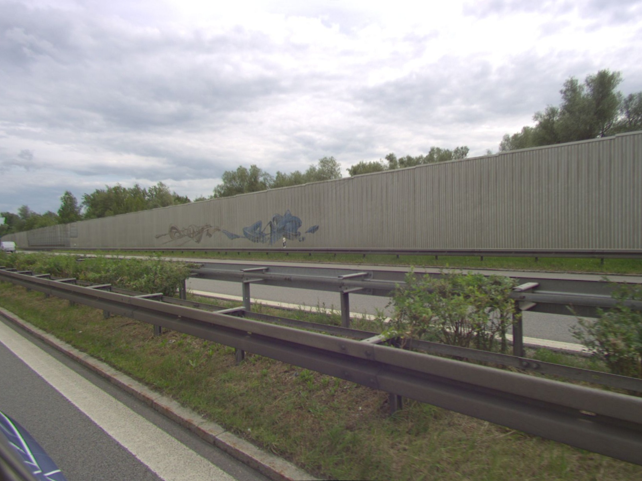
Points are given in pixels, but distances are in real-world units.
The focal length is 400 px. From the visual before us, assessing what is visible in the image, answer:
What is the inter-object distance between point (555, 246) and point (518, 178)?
2972 millimetres

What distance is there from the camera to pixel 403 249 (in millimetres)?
17529

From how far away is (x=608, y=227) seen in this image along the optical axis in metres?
13.7

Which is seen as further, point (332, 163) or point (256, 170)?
point (256, 170)

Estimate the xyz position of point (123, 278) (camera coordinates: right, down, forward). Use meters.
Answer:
(-3.55, 0.67, 7.38)

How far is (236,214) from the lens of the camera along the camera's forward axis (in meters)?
30.7

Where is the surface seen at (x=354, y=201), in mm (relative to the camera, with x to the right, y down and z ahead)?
(1845, -2069, 21997)

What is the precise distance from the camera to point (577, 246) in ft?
47.3

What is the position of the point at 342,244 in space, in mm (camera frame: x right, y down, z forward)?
(1245, 221, 22776)

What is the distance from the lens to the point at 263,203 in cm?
2815

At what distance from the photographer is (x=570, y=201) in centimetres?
1452

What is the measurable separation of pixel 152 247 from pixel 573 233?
3902 cm

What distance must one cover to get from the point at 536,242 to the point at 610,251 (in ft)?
10.8

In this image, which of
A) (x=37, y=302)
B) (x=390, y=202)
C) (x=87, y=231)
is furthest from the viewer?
(x=87, y=231)

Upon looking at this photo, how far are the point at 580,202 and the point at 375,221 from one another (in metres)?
9.44

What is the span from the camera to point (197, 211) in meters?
35.2

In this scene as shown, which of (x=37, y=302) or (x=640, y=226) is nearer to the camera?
(x=37, y=302)

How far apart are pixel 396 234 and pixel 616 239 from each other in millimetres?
9169

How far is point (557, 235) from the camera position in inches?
586

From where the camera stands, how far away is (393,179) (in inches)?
792

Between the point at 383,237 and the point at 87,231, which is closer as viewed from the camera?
the point at 383,237

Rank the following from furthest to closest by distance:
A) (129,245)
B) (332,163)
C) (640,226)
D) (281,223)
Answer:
1. (332,163)
2. (129,245)
3. (281,223)
4. (640,226)

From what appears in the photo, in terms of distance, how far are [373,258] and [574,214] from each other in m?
8.54
